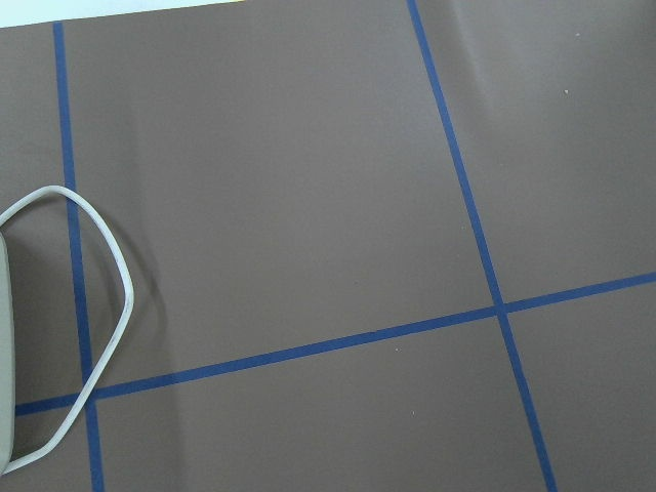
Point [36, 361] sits 43.5 cm from the camera.
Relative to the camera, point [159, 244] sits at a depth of 47.0 cm.
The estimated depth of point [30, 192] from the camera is 47.1 cm.
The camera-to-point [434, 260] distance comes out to 49.2 cm.
